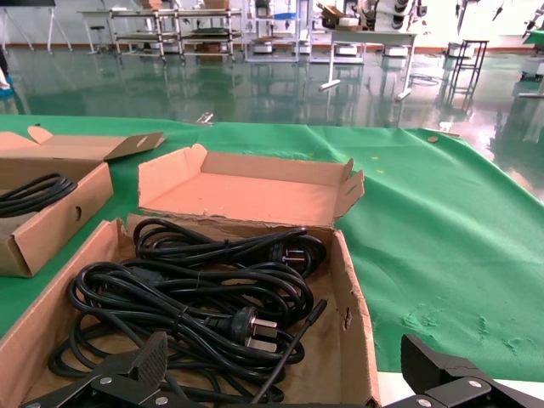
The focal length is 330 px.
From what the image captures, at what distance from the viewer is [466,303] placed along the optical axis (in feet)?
1.028

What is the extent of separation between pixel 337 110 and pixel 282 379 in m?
2.984

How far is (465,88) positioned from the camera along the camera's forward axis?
3.488 metres

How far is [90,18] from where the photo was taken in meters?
5.213

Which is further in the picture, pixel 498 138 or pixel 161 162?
pixel 498 138

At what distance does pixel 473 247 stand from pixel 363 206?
0.141 m

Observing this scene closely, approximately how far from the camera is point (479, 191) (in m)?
0.489

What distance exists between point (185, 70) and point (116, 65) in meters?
1.173

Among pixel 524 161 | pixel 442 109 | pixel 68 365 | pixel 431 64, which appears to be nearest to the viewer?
pixel 68 365

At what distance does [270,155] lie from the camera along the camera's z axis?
59.6cm

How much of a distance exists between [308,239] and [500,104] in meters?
3.631

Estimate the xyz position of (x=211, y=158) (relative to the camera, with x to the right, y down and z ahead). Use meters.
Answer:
(-0.104, -0.078, 0.555)

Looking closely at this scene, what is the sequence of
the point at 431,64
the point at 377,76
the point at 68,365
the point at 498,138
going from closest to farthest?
the point at 68,365
the point at 498,138
the point at 377,76
the point at 431,64

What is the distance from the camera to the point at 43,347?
10.07 inches

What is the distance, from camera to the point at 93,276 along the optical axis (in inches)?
11.04

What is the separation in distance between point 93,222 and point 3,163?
0.182m

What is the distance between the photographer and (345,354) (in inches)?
9.86

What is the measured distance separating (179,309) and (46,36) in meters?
6.752

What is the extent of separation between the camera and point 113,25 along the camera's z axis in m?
5.198

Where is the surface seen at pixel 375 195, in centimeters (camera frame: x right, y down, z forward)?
(14.7, -1.5, 48.1)

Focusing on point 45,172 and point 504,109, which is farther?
point 504,109

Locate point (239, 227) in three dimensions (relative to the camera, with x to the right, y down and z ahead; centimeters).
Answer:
(-3.7, 2.4, 36.2)

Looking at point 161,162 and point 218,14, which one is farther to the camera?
point 218,14
